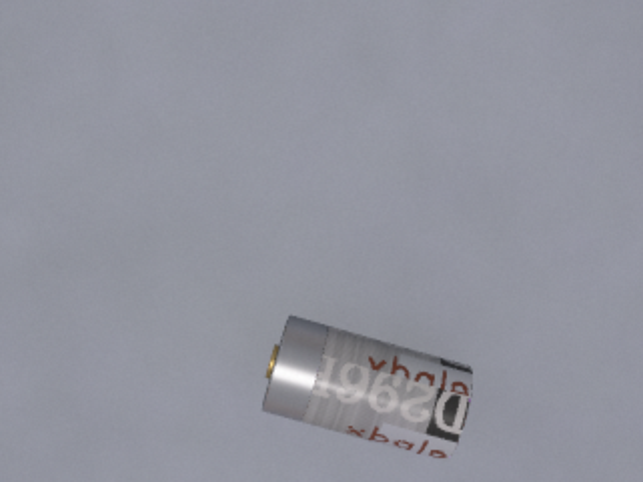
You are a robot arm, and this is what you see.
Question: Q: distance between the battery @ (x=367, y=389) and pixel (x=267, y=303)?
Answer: approx 0.040 m

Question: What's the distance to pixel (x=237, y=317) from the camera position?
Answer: Around 0.254 m.

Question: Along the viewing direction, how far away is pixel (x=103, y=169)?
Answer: I'd say 0.247 m.

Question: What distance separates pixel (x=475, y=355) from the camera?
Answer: Somewhere near 0.254 m.

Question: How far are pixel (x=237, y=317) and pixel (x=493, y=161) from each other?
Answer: That's roughly 0.080 m.

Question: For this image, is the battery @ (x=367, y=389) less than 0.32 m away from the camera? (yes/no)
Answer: Yes

